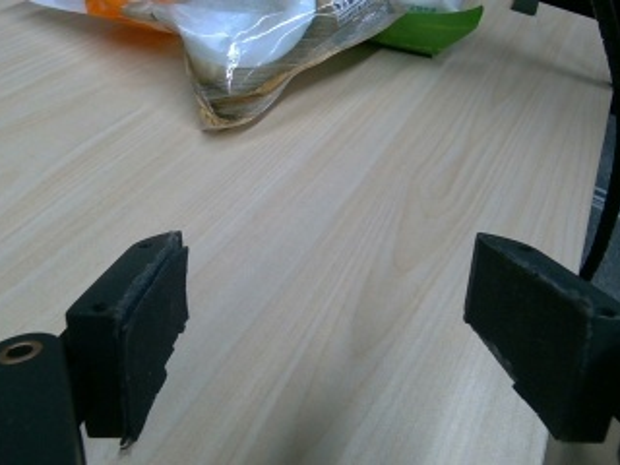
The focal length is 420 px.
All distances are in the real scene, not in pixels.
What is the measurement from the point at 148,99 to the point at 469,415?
0.216m

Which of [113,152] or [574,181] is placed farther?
[574,181]

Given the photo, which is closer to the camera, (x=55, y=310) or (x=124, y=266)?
(x=124, y=266)

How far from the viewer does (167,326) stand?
0.086 meters

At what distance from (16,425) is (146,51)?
0.848 feet

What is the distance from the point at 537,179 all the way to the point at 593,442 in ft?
0.607

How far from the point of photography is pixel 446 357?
0.526 feet

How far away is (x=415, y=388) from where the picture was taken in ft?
0.497

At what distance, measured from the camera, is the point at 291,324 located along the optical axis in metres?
0.160

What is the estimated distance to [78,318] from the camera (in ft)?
0.212

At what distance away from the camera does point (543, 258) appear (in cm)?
8.8

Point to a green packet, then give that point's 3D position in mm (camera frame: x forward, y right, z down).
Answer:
(433, 24), at (265, 76, -130)

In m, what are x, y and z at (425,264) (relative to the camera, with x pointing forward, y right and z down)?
(0.185, 0.050, 0.014)

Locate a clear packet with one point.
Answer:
(258, 49)

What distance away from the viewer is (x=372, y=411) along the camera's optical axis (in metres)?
0.144

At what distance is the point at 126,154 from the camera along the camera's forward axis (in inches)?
7.96

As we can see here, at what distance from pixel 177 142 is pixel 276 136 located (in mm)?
51

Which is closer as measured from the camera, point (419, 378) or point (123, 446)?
point (123, 446)

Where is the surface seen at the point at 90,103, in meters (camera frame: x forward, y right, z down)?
(0.222, -0.119, -0.070)
